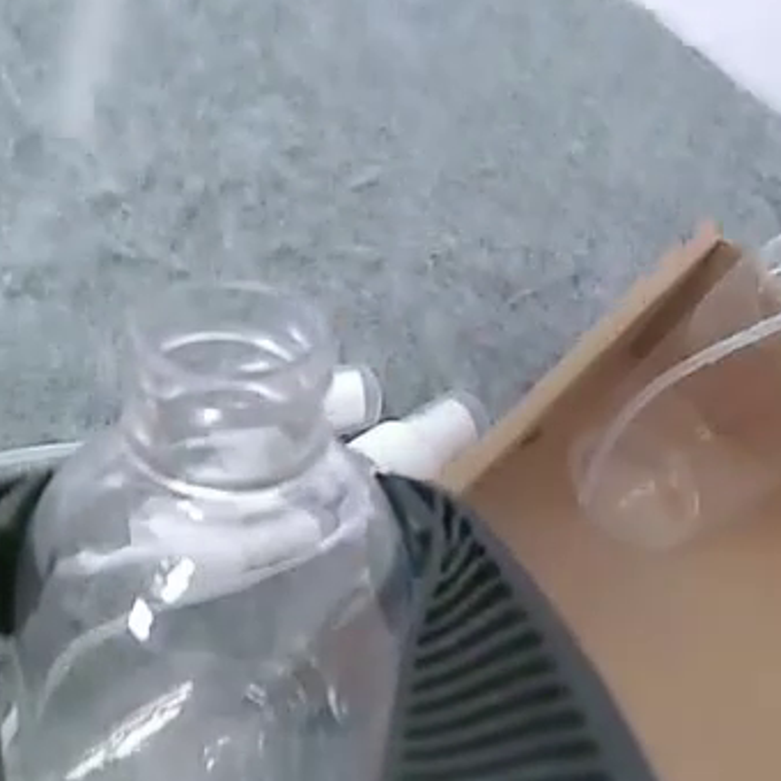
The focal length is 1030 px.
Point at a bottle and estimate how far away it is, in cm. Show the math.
Pixel: (212, 584)
Opposite edges: (21, 569), (405, 569)
Size in pixels = 405 - 21 = 384 px
Actual size ~ 4.3 cm
Depth = focal length * actual size / size in pixels = 1030 * 4.3 / 384 = 11.5 cm
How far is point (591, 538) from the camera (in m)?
0.29
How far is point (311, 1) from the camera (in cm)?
36.1
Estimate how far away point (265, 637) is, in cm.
11.3
